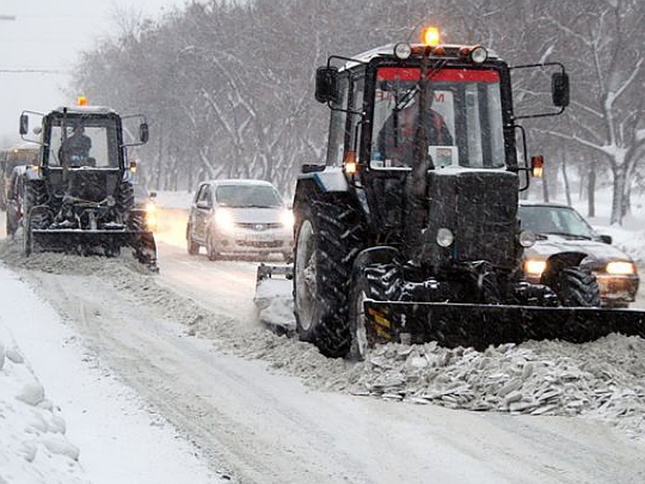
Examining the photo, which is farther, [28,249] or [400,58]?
[28,249]

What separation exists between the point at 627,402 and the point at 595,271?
6.81 metres

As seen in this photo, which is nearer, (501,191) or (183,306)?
(501,191)

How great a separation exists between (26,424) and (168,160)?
69703 mm

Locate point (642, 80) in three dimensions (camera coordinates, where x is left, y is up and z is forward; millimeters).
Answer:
(-11295, 5694, 37613)

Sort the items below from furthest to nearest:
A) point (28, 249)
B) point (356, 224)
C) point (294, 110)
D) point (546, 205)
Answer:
point (294, 110) → point (28, 249) → point (546, 205) → point (356, 224)

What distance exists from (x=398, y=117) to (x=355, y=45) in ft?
117

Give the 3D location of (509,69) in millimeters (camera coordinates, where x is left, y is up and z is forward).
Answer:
(-1616, 1490, 9264)

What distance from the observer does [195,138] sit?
61.8 m

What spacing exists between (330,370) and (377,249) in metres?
1.04

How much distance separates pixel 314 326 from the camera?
9210 millimetres

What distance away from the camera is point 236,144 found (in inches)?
2204

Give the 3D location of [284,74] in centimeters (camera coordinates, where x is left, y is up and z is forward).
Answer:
(167, 747, 4796)

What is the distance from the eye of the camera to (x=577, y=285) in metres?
8.92

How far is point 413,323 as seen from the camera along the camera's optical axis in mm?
7861

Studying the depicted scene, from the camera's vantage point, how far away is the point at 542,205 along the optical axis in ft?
51.2

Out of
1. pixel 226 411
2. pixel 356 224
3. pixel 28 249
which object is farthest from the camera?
pixel 28 249

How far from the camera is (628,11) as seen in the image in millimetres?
35585

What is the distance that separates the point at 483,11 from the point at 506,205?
2688 centimetres

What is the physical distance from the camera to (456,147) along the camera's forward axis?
9053 mm

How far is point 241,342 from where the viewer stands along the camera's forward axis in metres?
10.3

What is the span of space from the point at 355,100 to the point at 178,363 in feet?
9.09

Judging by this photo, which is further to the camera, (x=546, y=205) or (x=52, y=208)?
(x=52, y=208)
